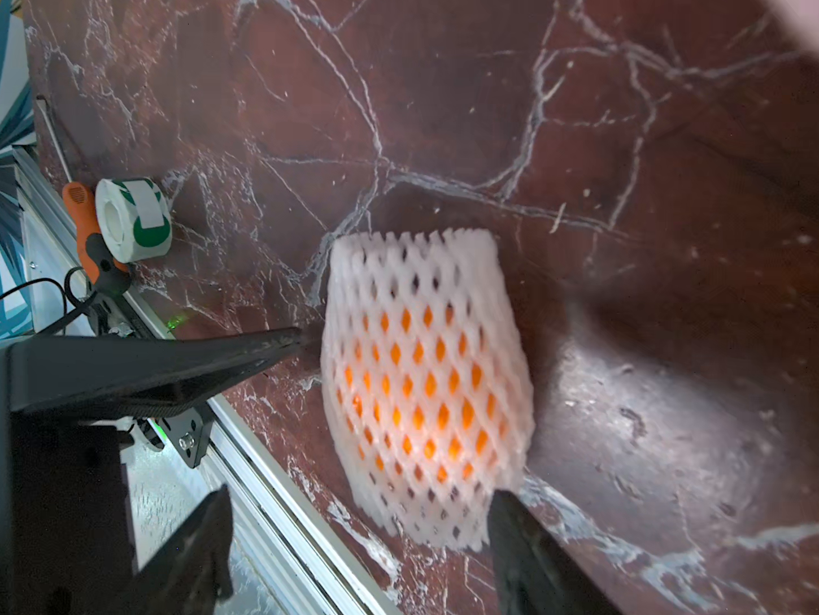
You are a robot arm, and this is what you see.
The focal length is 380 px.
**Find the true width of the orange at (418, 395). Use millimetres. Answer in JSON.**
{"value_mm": 69}

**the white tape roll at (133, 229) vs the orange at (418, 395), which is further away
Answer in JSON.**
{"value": "white tape roll"}

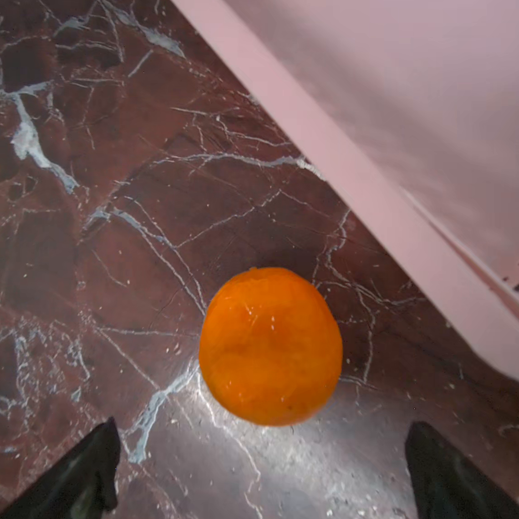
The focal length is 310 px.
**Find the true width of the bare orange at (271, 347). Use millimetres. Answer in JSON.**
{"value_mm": 61}

